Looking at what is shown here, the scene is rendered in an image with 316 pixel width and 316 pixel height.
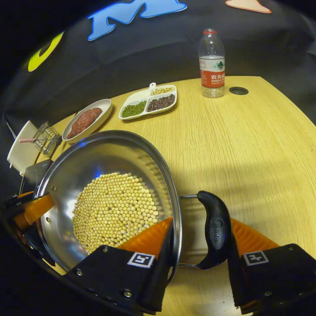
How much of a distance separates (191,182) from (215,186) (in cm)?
3.5

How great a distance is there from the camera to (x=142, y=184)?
0.663 feet

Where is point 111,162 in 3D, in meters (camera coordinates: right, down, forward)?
(-0.078, 0.008, 0.230)

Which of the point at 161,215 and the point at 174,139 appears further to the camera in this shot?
the point at 174,139

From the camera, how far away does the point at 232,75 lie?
1.212ft

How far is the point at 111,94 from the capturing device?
53.0 centimetres

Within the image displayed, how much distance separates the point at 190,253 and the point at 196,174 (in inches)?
4.81

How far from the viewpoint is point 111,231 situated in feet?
0.56

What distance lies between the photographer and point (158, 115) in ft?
1.03

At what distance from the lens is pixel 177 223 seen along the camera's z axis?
103 millimetres

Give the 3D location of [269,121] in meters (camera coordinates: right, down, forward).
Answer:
(0.208, -0.085, 0.199)

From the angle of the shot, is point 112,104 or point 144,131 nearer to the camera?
point 144,131

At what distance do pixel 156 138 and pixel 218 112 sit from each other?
142 mm

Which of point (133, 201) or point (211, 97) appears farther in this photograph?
point (211, 97)

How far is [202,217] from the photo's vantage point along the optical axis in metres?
0.15

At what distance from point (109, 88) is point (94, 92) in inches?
2.99

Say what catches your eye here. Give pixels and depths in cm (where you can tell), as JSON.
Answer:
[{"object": "water bottle", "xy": [211, 63]}, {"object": "wooden table", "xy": [265, 145], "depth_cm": 17.5}]

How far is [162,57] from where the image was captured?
364 millimetres
